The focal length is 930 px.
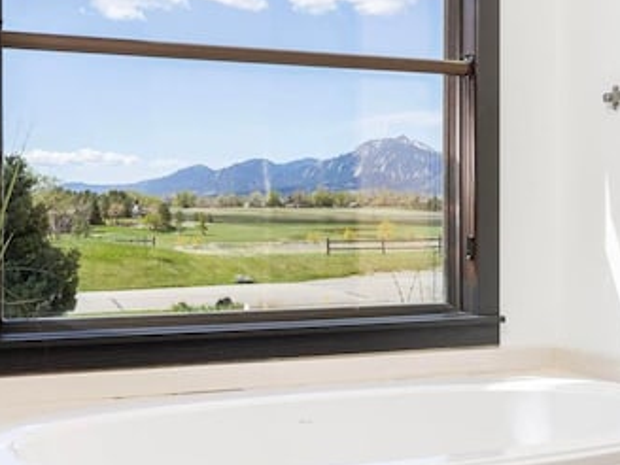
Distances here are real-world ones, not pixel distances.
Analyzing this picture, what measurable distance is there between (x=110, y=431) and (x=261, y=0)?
1.37m

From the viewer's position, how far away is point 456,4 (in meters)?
3.03

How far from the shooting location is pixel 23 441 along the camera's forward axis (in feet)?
6.58

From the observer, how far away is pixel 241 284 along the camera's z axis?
9.27 ft

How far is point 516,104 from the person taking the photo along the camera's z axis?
3.00 metres

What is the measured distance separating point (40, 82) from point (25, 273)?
0.52m

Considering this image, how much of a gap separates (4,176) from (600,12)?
181cm

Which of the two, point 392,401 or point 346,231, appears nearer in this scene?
point 392,401

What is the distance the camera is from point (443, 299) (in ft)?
9.94

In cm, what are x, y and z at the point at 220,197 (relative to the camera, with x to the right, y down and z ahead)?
(-27, -10, 280)

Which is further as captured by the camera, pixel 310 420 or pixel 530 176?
pixel 530 176

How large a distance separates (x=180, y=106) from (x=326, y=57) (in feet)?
1.56

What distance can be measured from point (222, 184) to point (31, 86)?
598mm

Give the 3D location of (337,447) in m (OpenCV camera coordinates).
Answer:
(0.07, 0.57, 2.45)

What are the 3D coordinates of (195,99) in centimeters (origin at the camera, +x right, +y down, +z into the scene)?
(-33, -39, 276)

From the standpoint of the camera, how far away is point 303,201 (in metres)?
2.90

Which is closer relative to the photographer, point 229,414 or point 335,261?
point 229,414

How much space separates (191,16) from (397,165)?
79 cm

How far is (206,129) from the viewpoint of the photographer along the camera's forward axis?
2778 millimetres

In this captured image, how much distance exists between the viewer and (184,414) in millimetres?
2320

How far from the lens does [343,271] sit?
9.68 ft
